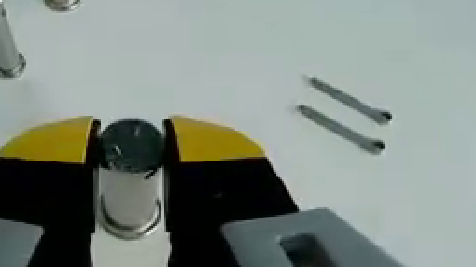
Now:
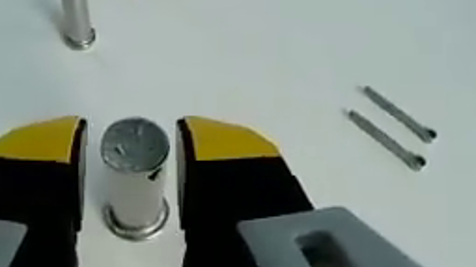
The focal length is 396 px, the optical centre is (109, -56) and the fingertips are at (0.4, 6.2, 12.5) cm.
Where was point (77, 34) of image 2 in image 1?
[6, 62]
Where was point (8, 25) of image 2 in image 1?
out of view
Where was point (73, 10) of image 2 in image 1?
out of view
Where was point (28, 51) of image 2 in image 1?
out of view
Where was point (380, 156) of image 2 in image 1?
[337, 146]
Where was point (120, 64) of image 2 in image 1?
[50, 87]
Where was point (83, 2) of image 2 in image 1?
[5, 31]
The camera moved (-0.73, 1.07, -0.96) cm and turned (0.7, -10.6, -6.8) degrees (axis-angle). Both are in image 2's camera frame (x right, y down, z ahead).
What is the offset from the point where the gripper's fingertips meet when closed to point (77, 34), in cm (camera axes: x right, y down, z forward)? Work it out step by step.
In image 1: (6, 62)
Lens distortion: too large to triangulate
Depth by eye ≈ 21.3 cm
Right of the camera = (x − centre x) × depth ÷ focal length = (77 − 109) × 21.3 ÷ 396 = -1.7 cm
Down from the camera = (y − centre y) × depth ÷ focal length = (34 − (-56)) × 21.3 ÷ 396 = 4.8 cm
From the fingertips = (right, down, depth) − fingertips = (-1.7, 4.8, 21.3) − (0.4, 6.2, 12.5) = (-2.1, -1.4, 8.8) cm
Would closing now pinch that exact spot? no
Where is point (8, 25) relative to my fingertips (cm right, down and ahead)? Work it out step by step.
In image 1: out of view, so can't triangulate
Depth by eye ≈ 23.7 cm
Right of the camera ≈ -6.3 cm
Down from the camera ≈ 5.0 cm
From the fingertips = (right, down, depth) − fingertips = (-6.3, 5.0, 23.7) − (0.4, 6.2, 12.5) = (-6.7, -1.2, 11.2) cm
Would closing now pinch that exact spot? no
